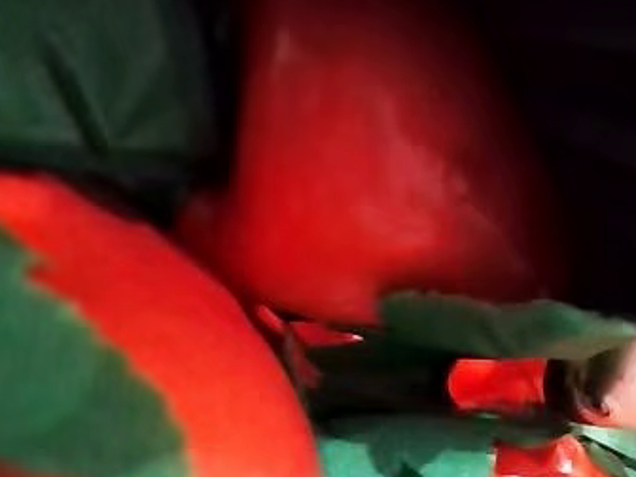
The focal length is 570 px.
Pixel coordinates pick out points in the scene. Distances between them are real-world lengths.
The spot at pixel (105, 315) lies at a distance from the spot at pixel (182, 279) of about 0.4 inches.
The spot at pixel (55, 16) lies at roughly 2.7 inches from the camera.
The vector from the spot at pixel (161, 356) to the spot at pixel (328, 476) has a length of 1.1 inches.
